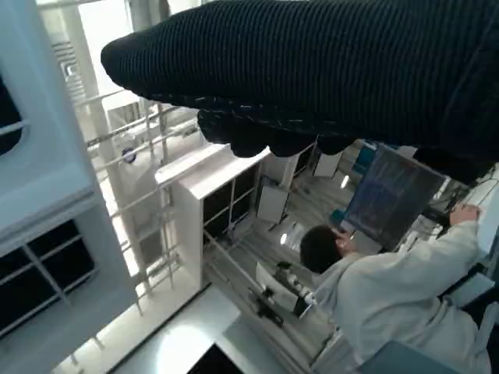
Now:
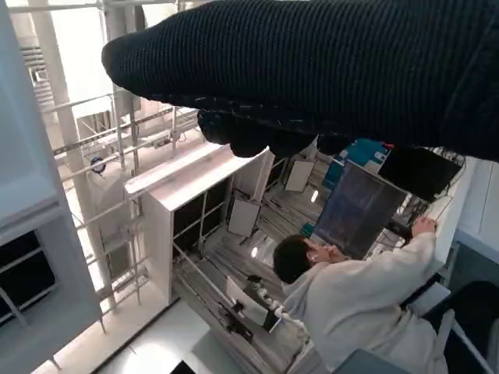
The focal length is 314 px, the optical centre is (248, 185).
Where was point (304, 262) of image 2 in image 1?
[334, 250]
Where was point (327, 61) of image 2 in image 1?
on the gripper
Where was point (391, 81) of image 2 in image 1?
on the gripper
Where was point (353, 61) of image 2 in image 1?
on the gripper
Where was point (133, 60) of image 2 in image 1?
on the gripper
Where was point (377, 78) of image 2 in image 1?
on the gripper
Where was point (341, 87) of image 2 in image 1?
on the gripper
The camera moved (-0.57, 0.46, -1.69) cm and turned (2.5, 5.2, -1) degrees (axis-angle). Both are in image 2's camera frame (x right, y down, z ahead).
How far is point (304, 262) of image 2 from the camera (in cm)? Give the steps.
In image 1: (334, 250)
Lens distortion: small
Without the rotation = (334, 250) rotated by (-2.5, -5.2, 1) degrees = (303, 264)
Parallax in y = 264 - 262 = 2 px, too small to triangulate
Depth ≈ 119.1 cm
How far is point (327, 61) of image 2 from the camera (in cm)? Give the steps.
In image 1: it moves with the camera, so can't triangulate
Depth ≈ 5.9 cm
